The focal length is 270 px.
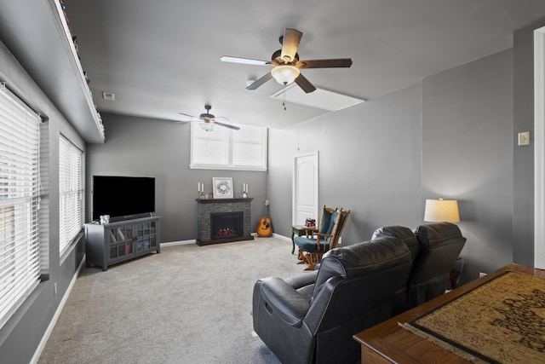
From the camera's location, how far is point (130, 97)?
14.1 feet

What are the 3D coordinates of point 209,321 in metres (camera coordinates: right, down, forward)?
(-0.63, 1.39, 2.65)

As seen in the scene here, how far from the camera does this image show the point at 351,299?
1.44 metres

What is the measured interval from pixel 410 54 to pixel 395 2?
1.01 metres

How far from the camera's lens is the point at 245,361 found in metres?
2.06

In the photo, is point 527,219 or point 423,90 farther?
point 423,90

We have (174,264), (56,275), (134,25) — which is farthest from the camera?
(174,264)

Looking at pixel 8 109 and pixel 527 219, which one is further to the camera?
pixel 527 219

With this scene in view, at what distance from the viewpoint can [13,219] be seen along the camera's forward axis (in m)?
2.03

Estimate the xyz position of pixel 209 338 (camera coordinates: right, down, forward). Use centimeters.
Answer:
(-56, 139, 236)

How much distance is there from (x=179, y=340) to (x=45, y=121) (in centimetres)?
246

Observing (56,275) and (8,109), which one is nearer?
(8,109)

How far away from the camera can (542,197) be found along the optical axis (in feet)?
7.70

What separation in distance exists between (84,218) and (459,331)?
5.82 metres

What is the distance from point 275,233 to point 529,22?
573 centimetres

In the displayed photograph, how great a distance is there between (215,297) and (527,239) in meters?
3.25

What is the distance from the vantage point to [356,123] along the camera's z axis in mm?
4719

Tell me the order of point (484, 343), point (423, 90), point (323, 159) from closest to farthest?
point (484, 343), point (423, 90), point (323, 159)

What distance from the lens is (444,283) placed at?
2.32 metres

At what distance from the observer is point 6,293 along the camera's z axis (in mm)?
1838

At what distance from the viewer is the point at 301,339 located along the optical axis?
159cm

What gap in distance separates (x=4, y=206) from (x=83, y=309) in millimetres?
1616

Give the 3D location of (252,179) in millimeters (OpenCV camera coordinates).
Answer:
(-527, -67, 7000)
